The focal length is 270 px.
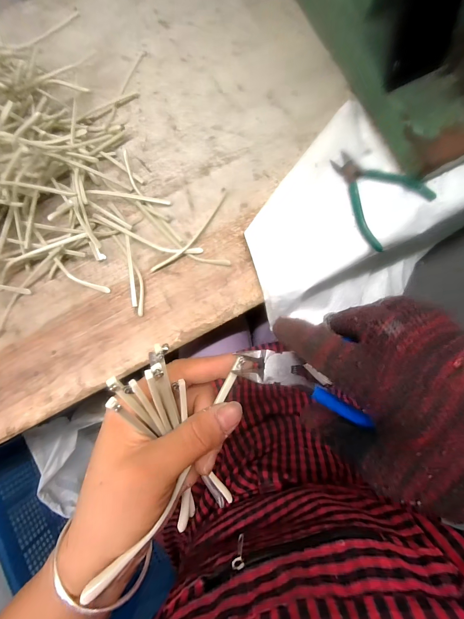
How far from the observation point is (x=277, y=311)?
35.4cm

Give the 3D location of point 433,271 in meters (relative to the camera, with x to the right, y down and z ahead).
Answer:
(0.908, -0.172, 1.234)

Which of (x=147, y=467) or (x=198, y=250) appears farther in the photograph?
(x=198, y=250)

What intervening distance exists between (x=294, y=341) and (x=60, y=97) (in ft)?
1.401

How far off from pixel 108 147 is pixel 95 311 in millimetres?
212

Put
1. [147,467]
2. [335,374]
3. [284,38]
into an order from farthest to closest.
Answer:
[284,38]
[335,374]
[147,467]

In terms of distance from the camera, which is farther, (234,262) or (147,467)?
(234,262)

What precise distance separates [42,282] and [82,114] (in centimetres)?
22.4

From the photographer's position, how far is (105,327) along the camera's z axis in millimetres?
334

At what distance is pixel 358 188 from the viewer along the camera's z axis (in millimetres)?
328

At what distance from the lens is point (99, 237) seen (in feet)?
1.135

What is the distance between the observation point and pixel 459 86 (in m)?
0.311

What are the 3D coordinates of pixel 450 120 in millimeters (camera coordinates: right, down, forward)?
(246, -212, 307)

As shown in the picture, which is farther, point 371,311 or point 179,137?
point 179,137

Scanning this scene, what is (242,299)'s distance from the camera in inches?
13.12

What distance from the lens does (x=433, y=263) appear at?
3.999 ft

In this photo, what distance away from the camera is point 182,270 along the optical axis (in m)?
0.339

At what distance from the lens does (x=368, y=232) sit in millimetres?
324

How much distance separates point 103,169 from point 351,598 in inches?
18.46

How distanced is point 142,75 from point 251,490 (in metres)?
0.558

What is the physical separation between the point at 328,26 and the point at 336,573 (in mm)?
569

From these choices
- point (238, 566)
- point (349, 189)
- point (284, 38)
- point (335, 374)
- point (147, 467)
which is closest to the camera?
point (147, 467)

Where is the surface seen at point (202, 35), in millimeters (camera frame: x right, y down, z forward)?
(-41, -378, 377)
